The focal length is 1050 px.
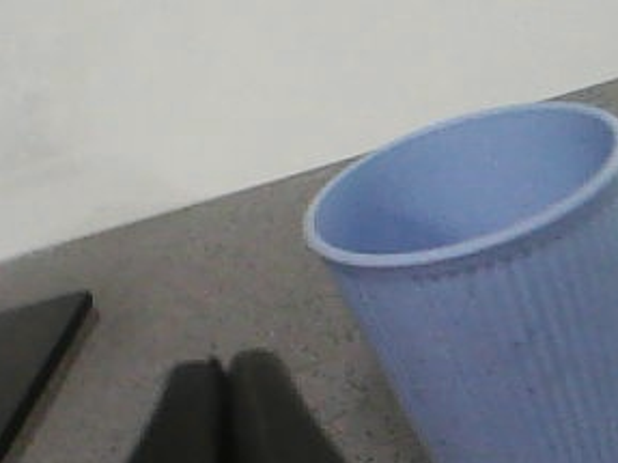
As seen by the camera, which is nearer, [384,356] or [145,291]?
[384,356]

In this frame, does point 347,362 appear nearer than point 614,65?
Yes

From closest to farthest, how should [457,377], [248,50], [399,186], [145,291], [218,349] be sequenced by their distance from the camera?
[457,377] < [399,186] < [218,349] < [145,291] < [248,50]

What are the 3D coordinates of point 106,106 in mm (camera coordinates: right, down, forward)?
(-121, -74, 619)

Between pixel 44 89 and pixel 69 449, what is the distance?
0.261 m

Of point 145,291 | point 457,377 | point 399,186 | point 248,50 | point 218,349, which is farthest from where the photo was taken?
point 248,50

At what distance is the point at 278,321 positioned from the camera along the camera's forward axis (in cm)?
47.3

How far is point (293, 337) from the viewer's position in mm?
456

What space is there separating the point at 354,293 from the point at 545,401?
4.9cm

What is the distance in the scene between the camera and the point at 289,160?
2.042ft

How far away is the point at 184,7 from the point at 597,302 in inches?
15.63

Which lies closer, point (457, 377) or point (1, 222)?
point (457, 377)

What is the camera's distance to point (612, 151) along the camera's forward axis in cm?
25.0

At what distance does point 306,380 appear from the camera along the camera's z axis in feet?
1.377

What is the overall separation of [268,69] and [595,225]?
38.3cm

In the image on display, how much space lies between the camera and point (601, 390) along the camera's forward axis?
0.252m

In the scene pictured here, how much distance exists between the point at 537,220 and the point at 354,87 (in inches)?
14.87

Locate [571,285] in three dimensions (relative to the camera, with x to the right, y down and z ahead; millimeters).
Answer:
(57, 11, 238)

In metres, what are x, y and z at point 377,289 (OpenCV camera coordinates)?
(0.016, 0.013, 0.245)

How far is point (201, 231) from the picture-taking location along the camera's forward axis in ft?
1.930

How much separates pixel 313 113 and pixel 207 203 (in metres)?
0.083

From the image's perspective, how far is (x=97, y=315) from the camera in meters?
0.541

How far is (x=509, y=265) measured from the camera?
23.2 cm
